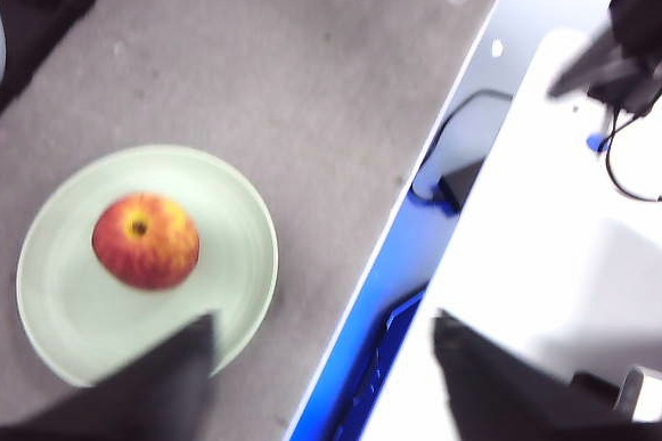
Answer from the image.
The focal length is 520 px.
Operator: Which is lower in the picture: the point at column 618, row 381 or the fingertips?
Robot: the point at column 618, row 381
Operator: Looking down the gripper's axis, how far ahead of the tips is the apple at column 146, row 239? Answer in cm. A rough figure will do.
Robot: 23cm
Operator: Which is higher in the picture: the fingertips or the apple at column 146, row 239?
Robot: the apple at column 146, row 239
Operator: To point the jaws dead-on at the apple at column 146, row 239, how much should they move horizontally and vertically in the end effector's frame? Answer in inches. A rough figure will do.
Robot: left 5in, down 3in
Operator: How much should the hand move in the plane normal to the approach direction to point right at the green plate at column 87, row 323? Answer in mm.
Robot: left 186mm, down 145mm
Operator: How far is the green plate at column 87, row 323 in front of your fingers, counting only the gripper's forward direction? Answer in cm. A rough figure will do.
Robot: 24cm
